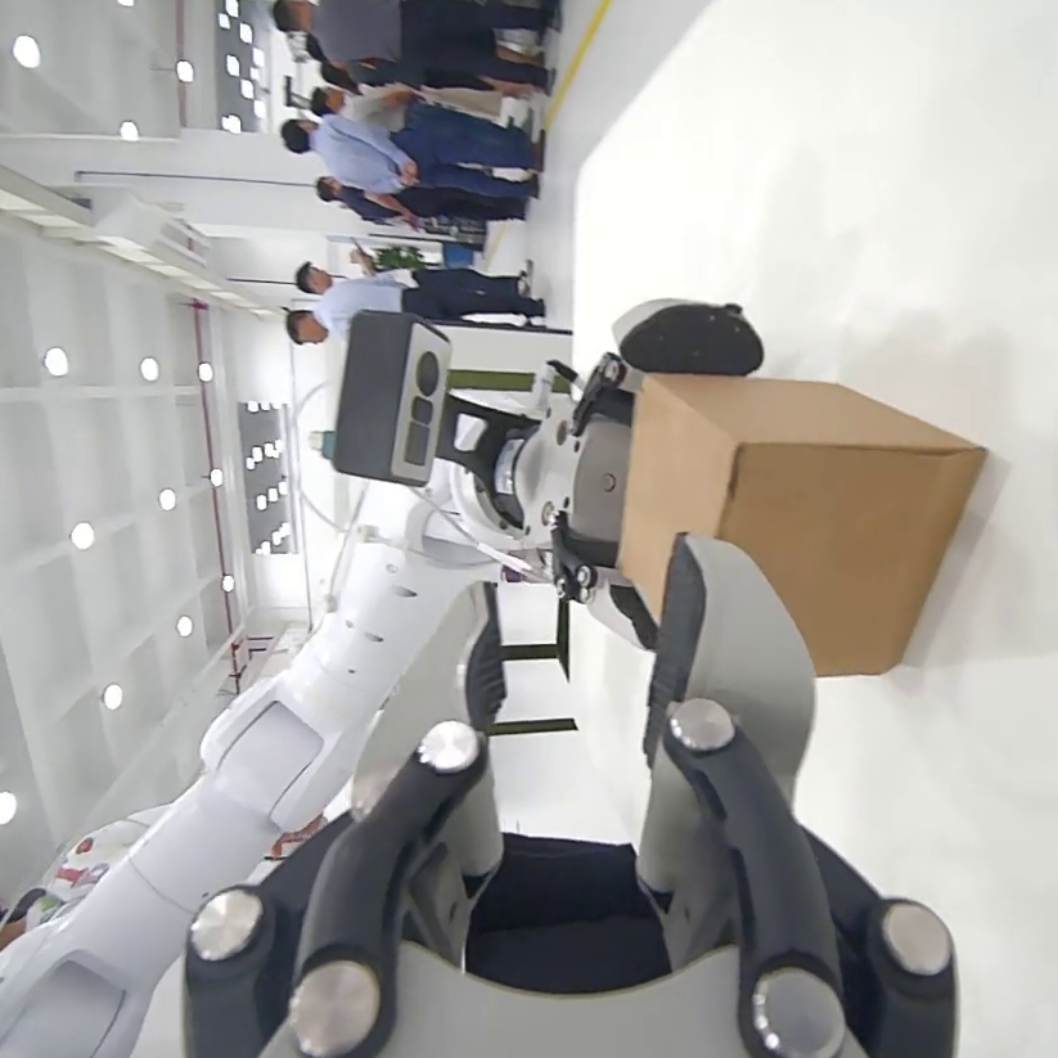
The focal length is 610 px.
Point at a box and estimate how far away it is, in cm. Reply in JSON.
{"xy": [842, 493], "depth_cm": 17.4}
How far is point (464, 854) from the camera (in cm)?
8.2
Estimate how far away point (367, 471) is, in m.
0.244
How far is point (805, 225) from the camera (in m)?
0.253
